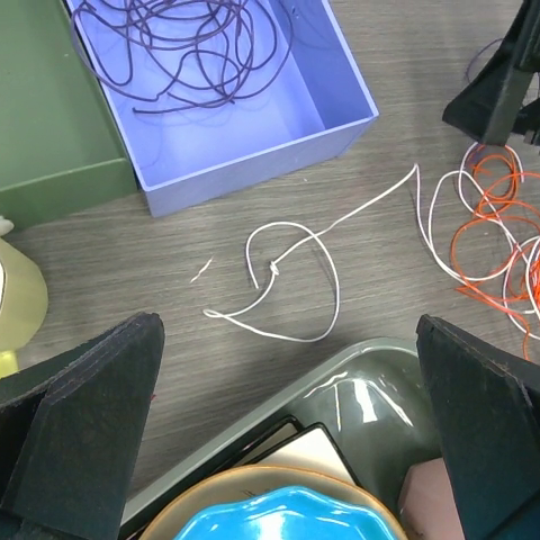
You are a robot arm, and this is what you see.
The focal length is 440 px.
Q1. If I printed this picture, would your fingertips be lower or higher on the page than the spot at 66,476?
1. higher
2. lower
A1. 1

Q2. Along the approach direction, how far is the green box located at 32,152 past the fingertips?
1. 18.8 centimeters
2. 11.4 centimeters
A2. 1

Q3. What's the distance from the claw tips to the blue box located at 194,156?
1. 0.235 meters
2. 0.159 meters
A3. 1

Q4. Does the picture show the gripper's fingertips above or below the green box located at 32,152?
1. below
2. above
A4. 1

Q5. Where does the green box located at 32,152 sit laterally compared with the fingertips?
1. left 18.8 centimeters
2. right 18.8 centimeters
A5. 1

